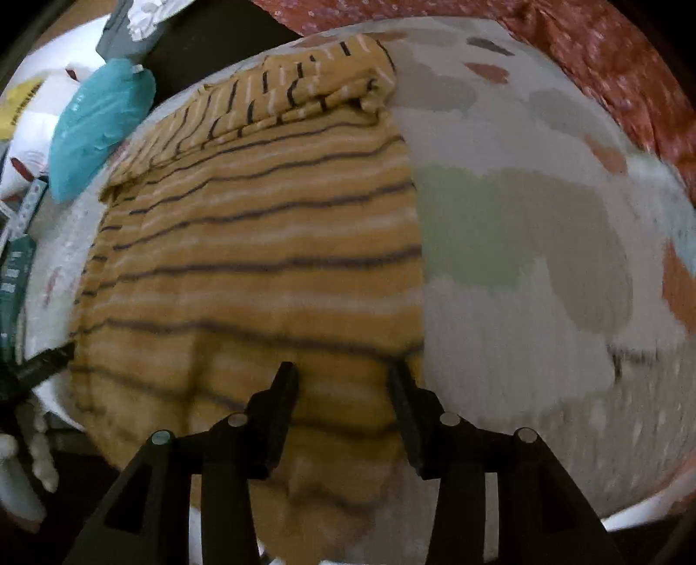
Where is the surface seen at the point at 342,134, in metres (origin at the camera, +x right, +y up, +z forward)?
(-0.001, 0.130, 0.185)

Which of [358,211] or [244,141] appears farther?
[244,141]

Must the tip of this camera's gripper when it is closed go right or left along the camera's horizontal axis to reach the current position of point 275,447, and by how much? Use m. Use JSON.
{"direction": "left", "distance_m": 0.022}

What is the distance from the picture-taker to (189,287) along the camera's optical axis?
148 mm

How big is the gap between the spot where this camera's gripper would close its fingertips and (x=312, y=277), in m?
0.050

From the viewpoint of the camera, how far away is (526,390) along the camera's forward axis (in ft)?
0.328

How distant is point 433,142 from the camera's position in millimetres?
168

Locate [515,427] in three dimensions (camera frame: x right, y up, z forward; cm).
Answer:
(8.2, -6.3, 9.6)

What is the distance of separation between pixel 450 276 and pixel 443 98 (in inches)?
7.47

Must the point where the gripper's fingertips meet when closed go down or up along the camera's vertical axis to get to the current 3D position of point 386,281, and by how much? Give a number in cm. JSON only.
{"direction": "up", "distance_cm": 4.4}

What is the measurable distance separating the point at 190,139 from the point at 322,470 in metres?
0.332

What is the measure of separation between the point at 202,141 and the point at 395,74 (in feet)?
0.738

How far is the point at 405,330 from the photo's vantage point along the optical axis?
0.393 feet

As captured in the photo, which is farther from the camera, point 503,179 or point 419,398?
point 503,179

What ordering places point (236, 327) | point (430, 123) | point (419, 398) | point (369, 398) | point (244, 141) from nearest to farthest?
point (419, 398), point (369, 398), point (236, 327), point (430, 123), point (244, 141)

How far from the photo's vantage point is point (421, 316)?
125mm

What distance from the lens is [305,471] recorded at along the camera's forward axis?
0.341ft

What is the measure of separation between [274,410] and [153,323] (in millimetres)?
120

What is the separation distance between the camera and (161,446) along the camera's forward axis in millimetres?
57

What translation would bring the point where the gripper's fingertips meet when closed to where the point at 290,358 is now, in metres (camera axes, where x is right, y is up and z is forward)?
(-0.027, 0.007, -0.006)

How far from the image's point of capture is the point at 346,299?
0.129 metres

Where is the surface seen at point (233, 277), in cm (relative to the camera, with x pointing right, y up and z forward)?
(-6.4, 1.1, 14.6)

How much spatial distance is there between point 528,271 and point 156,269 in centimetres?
24.3

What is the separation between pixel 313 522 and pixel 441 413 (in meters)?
0.087

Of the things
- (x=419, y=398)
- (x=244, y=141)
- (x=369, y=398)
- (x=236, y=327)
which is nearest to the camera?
(x=419, y=398)

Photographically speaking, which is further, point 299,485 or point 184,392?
point 184,392

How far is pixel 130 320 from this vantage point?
0.147 m
